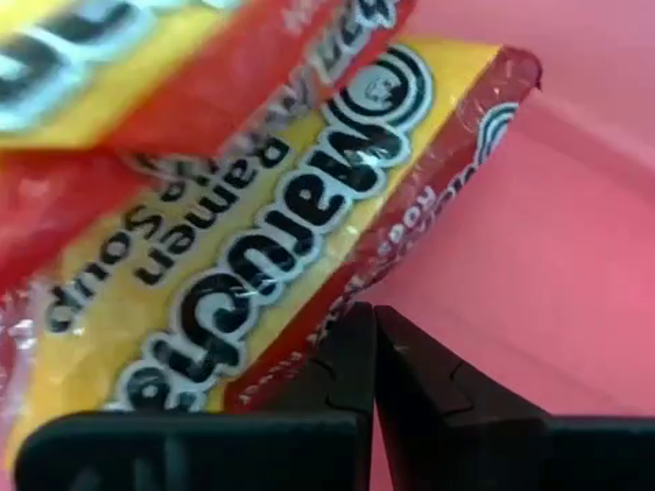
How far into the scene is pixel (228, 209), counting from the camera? 8.2 centimetres
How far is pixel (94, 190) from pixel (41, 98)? 1.1 centimetres
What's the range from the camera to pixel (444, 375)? 6.8 centimetres
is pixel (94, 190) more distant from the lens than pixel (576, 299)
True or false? false
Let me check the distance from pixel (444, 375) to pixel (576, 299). 7.8 centimetres
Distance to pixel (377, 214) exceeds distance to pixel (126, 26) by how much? 3.6 centimetres
